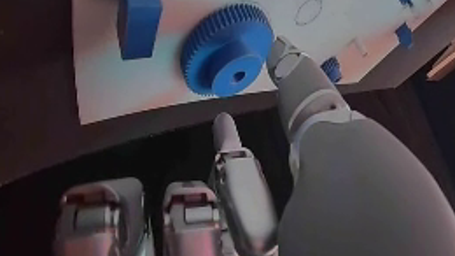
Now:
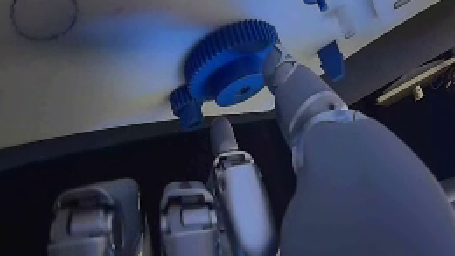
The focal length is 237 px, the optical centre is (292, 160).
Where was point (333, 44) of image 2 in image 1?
[404, 25]
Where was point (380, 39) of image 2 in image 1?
[432, 16]
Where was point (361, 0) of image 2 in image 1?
out of view
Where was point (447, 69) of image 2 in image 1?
out of view
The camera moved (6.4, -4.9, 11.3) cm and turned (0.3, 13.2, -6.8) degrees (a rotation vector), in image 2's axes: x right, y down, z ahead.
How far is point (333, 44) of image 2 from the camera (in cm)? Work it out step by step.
Match in image 1: (404, 25)
Lens distortion: too large to triangulate
Estimated depth ≈ 18.8 cm
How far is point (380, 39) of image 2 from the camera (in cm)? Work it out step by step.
Match in image 1: (432, 16)
Lens distortion: too large to triangulate
Estimated depth ≈ 24.0 cm
